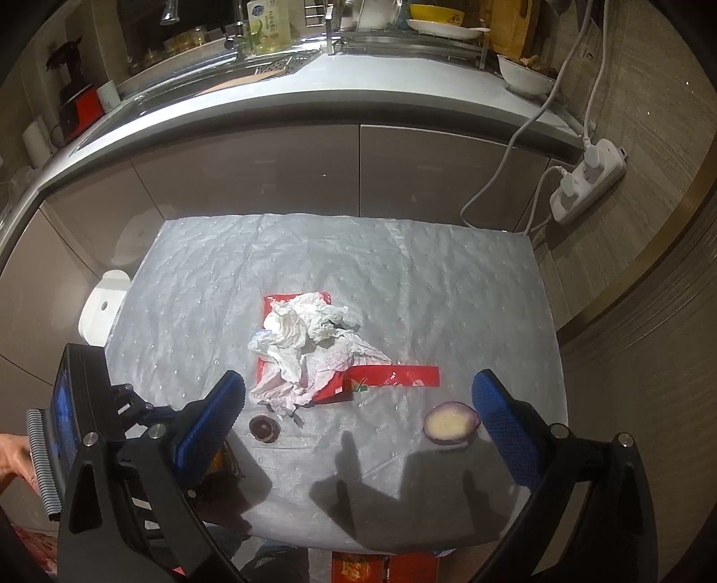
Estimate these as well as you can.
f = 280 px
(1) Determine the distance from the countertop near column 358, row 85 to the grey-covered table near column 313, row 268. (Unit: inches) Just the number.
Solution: 10.0
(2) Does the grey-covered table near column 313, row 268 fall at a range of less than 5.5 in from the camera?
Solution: no
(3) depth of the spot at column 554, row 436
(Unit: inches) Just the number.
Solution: 2.4
